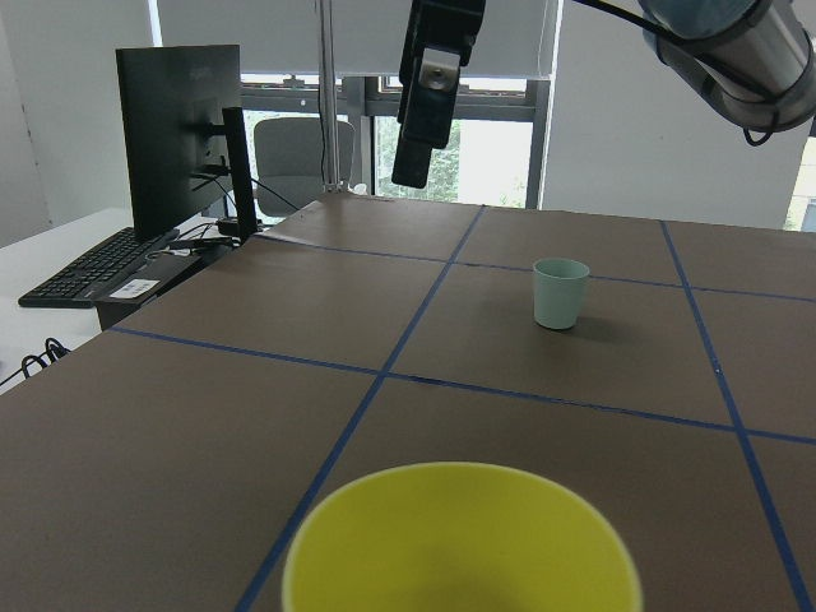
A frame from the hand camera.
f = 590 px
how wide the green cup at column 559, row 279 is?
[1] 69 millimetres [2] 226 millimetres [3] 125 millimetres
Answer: [1] 69 millimetres
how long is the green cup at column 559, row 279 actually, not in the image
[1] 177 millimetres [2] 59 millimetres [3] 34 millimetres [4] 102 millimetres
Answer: [4] 102 millimetres
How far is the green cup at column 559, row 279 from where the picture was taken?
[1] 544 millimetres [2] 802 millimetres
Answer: [2] 802 millimetres
